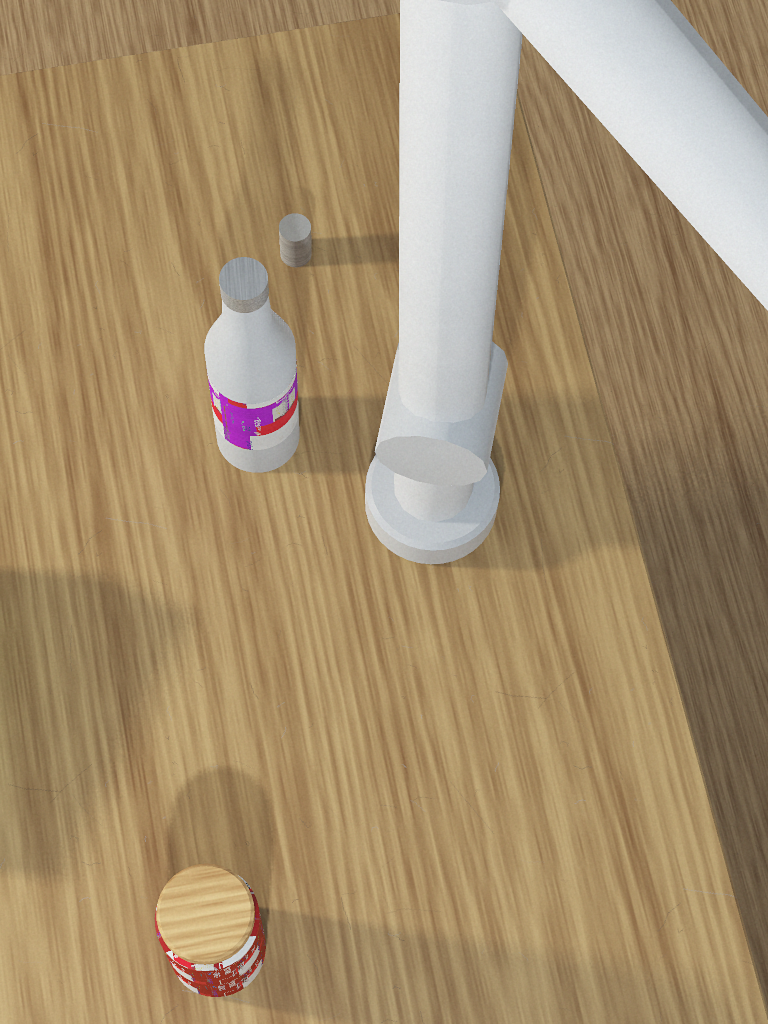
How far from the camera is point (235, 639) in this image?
1.34 metres

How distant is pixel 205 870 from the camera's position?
3.779ft

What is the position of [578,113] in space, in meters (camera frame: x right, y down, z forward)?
(0.259, -0.531, 2.585)

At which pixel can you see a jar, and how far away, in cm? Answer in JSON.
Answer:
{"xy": [211, 930], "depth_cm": 113.8}

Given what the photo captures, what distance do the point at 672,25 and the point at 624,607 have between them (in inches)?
24.55

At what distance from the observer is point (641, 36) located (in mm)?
791

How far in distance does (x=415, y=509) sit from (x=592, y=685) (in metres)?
0.17

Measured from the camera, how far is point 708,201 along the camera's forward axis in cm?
83.3

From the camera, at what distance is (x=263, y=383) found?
1264mm

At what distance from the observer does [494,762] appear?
4.317 feet

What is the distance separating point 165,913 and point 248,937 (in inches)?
2.01

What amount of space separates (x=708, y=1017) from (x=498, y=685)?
258 millimetres

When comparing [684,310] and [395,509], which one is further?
[684,310]

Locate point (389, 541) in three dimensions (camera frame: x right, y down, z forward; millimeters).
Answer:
(4, 21, 1354)

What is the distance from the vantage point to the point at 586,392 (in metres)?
1.42

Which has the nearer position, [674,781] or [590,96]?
[590,96]

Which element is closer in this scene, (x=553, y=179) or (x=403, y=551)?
(x=403, y=551)

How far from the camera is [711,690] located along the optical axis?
2285 mm
